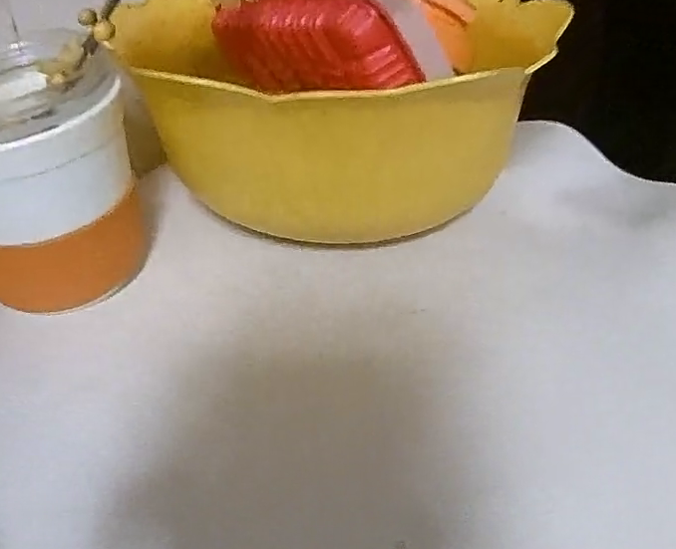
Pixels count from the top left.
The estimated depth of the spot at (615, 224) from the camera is 0.377 m.
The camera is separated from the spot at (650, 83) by 0.608 m.
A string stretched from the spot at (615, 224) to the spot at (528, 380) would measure 0.134 m.
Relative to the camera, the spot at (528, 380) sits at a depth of 0.288 m.
